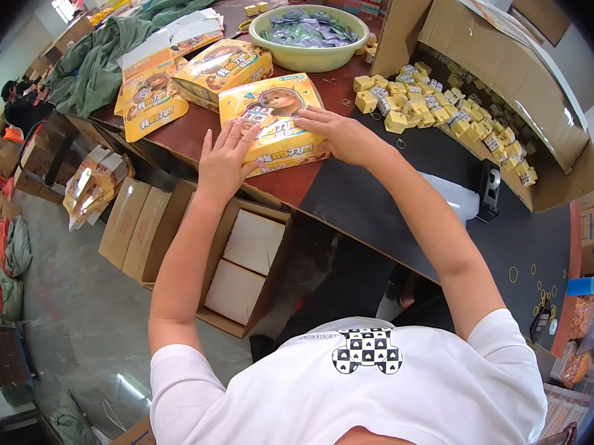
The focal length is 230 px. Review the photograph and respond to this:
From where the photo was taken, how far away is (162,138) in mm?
541

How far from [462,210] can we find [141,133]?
2.850 feet

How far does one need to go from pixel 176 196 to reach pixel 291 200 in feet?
1.823

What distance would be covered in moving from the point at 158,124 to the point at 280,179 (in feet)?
1.391

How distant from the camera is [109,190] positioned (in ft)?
3.421

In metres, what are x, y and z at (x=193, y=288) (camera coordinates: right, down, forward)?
(-0.161, 0.102, 0.322)

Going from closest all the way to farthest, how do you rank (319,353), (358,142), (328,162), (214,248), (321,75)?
(319,353)
(358,142)
(328,162)
(321,75)
(214,248)

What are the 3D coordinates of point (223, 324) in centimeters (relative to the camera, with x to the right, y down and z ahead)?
(-24.6, 33.9, 68.5)

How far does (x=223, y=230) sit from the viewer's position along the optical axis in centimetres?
83.2

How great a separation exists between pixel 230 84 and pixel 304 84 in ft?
0.595

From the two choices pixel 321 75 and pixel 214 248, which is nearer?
pixel 321 75

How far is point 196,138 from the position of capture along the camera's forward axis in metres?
0.520

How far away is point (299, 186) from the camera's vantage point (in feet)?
1.626

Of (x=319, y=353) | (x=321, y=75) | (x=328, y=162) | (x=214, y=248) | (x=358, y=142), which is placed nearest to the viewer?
(x=319, y=353)

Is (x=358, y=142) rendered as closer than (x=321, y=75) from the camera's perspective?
Yes

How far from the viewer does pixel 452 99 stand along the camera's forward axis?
51.7 centimetres

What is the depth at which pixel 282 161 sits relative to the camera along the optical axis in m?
0.464

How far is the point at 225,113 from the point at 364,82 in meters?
0.371

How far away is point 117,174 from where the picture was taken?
107.4cm

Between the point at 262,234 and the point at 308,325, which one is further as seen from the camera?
the point at 262,234

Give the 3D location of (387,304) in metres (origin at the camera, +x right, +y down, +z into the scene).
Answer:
(0.481, 0.430, 1.095)

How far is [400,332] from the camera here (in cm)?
24.0

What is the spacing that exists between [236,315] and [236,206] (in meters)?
0.416
